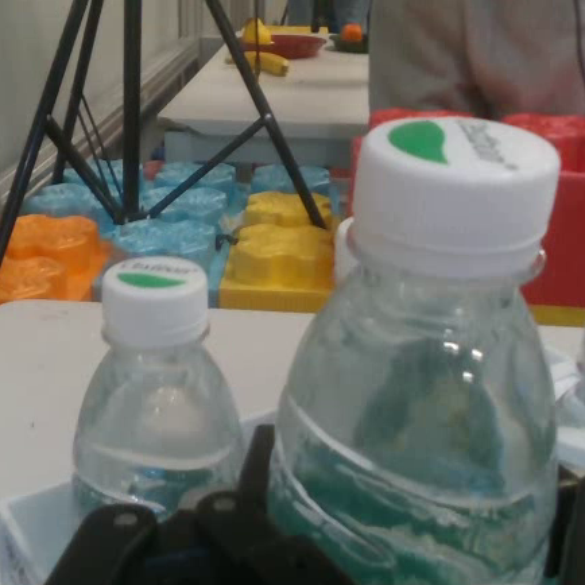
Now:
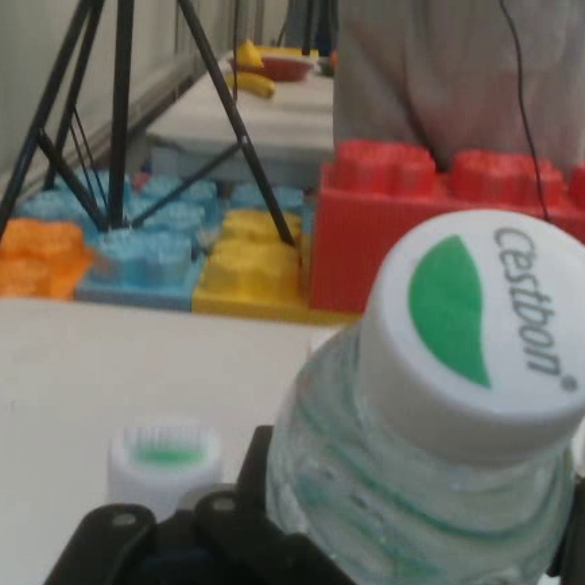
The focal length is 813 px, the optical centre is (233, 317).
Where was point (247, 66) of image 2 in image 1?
[256, 45]
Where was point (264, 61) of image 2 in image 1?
[275, 39]
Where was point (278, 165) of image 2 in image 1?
[301, 144]
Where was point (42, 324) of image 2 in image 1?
[59, 328]
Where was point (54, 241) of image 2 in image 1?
[67, 237]
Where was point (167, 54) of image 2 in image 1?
[172, 39]
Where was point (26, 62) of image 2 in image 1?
[27, 48]
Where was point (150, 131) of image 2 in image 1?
[161, 116]
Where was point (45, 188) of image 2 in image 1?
[54, 180]
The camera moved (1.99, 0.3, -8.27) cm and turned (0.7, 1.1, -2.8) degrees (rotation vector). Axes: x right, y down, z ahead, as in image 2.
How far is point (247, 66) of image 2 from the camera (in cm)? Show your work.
In image 1: (256, 45)
Lens distortion: small
Corrected for the turn = (256, 45) rotated by (-0.7, -1.1, 2.8) degrees = (253, 57)
Parallax in y = 57 - 66 = -9 px, too small to triangulate
Depth by eye ≈ 214.9 cm
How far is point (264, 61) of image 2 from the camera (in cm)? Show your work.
In image 1: (275, 39)
Lens distortion: small
Corrected for the turn = (275, 39) rotated by (-0.7, -1.1, 2.8) degrees = (272, 52)
Parallax in y = 52 - 61 = -9 px, too small to triangulate
Depth by eye ≈ 221.1 cm
